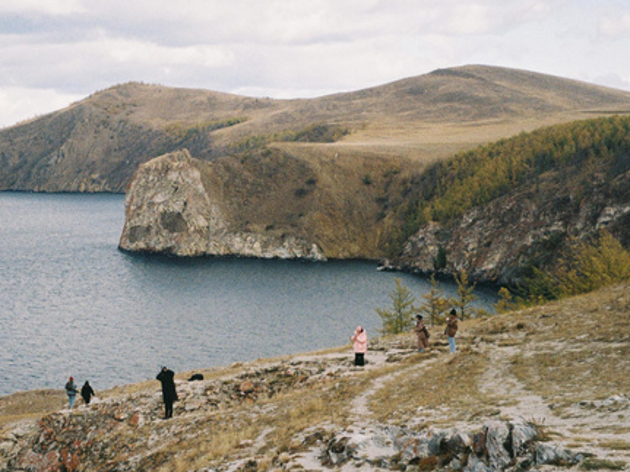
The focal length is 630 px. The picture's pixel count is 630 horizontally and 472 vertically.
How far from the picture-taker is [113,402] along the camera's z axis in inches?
1184

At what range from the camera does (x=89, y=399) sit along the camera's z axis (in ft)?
116

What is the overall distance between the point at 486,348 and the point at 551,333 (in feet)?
10.5

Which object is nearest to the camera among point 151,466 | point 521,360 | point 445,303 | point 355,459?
point 355,459

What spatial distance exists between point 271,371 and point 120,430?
9560 millimetres

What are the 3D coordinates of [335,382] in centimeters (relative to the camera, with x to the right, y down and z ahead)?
(87, 694, 3054)

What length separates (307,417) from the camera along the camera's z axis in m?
24.4

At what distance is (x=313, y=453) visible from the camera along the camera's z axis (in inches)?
775

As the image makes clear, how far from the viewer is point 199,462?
21.3 m

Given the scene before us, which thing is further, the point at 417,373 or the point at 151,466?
the point at 417,373

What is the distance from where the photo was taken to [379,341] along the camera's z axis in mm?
41769

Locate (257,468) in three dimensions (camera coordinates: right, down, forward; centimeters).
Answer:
(-178, 701, 1928)

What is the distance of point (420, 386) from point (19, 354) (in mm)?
61575

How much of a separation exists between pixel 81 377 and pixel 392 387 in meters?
50.0

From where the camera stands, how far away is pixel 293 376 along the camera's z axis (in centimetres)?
3338

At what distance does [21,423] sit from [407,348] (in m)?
23.5

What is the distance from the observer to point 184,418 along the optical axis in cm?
2765

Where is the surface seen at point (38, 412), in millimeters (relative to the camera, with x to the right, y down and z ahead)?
(-21449, 13758, 47422)

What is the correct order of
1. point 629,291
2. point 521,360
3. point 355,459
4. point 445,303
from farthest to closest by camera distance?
point 445,303
point 629,291
point 521,360
point 355,459

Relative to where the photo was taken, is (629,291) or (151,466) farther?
(629,291)

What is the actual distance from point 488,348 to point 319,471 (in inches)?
634

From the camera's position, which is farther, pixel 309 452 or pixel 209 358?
pixel 209 358

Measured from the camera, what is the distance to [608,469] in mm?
12938
